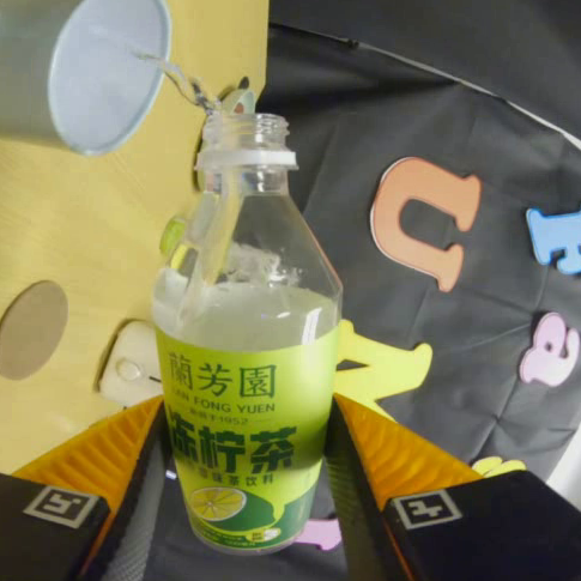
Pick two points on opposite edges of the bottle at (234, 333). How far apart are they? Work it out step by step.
True span ≈ 5.5 cm
Edges: (158, 333), (337, 333)
Span in the image = 337 − 158 = 179 px
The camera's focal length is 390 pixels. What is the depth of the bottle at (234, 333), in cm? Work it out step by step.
Depth = focal length × true span ÷ span in the image = 390 × 5.5 ÷ 179 = 12.0 cm
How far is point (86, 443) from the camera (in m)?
0.10
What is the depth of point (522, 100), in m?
0.81
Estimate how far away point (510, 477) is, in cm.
6.9
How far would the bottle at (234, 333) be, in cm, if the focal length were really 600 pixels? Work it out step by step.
Depth = focal length × true span ÷ span in the image = 600 × 5.5 ÷ 179 = 18.4 cm
